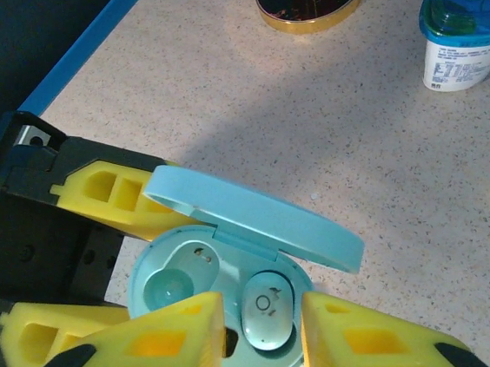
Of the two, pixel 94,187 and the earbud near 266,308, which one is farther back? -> pixel 94,187
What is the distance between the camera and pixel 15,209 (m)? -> 0.140 m from the camera.
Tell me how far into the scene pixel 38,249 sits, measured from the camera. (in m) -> About 0.149 m from the camera.
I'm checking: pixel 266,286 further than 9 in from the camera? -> no
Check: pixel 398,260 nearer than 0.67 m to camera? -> yes
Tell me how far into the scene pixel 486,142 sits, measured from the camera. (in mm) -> It's 343 mm away.
